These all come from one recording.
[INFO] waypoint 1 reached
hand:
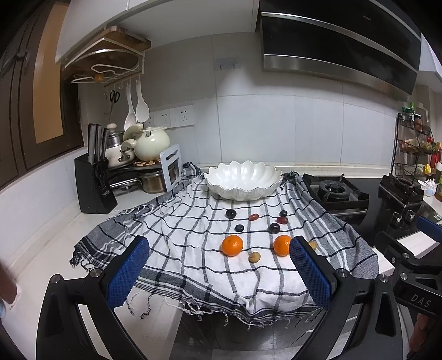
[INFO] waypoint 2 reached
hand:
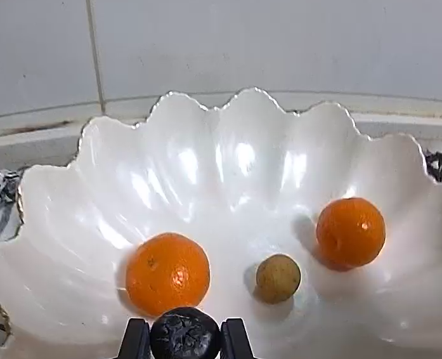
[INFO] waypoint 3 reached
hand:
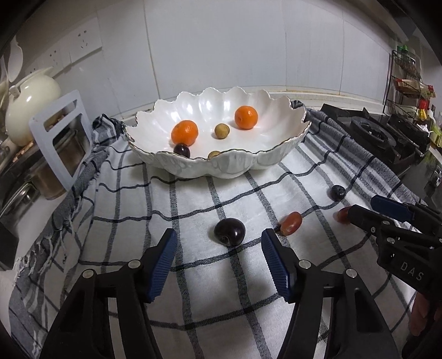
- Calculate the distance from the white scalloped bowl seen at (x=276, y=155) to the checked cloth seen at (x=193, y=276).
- Around 0.146 m
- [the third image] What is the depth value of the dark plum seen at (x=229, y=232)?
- Around 0.147 m
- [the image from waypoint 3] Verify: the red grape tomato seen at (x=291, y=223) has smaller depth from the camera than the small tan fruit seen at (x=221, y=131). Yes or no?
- Yes
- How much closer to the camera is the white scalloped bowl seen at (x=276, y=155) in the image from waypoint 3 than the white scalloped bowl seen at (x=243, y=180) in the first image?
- 0.518 m
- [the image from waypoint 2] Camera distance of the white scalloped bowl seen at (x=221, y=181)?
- Around 0.283 m
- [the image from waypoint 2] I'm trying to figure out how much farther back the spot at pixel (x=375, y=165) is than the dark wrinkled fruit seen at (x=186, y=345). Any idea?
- Around 0.164 m
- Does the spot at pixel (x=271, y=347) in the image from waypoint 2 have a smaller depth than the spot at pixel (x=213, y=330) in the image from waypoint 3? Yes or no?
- No
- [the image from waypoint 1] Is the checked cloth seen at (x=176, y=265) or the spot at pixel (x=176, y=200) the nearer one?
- The checked cloth seen at (x=176, y=265)
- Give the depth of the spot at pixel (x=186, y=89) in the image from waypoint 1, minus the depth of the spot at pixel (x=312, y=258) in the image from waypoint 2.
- 0.393 m
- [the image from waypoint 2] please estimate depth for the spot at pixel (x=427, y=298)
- Around 0.211 m
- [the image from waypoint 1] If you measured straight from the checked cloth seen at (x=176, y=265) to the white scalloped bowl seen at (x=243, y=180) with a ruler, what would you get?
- Around 0.455 m
